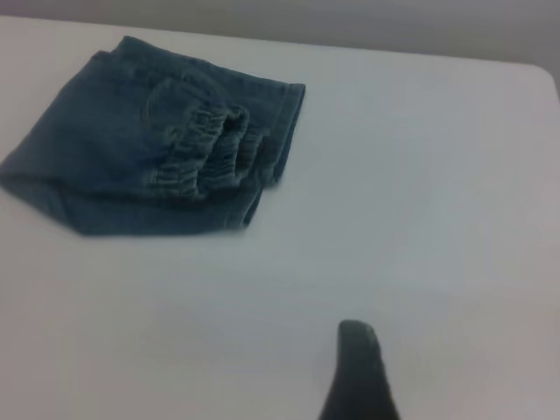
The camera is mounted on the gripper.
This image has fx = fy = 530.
1. Compute the depth of the pants seen at (x=115, y=130) in camera coordinates. Roughly is fine. Write numbers in words.
Fifty-eight centimetres.
2. Has point (x=490, y=161) got more than 41 centimetres of space between it and the camera? Write 1 for yes and 0 for no.
1
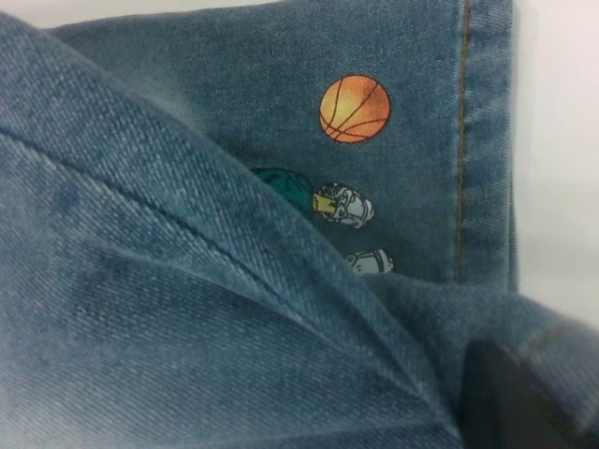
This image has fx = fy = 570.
3. Compute the depth of point (x=355, y=224) in camera coordinates. Roughly is fine. Write numbers in words.
Twenty-four centimetres.
4. Has the basketball cartoon seen at (x=354, y=109) got more than 14 centimetres of space between it and the camera? Write 1 for yes and 0 for no.
1
